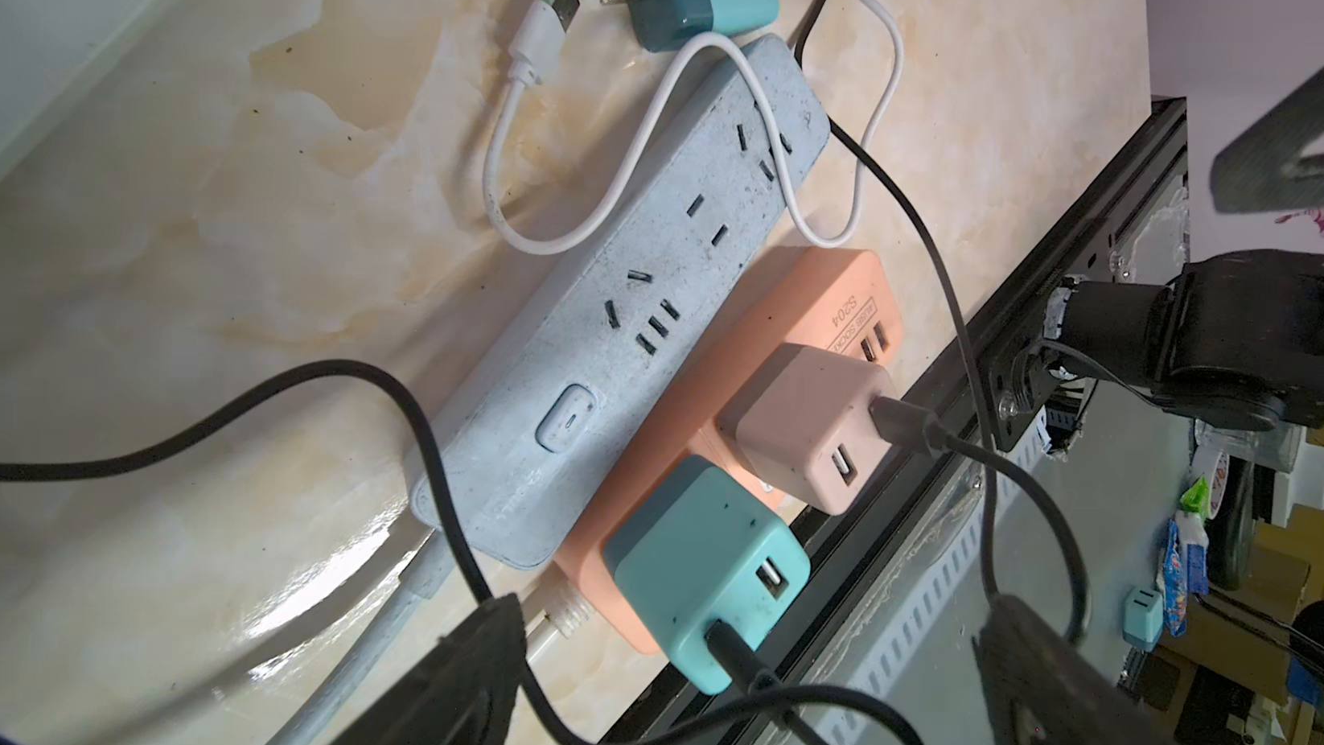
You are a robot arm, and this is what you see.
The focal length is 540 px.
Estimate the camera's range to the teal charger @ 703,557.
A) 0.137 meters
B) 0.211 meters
A) 0.137 meters
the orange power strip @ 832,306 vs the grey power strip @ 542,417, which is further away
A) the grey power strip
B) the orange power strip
B) the orange power strip
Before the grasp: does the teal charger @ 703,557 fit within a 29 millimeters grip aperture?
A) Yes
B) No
B) No
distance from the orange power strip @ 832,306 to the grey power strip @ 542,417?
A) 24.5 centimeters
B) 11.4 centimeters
B) 11.4 centimeters
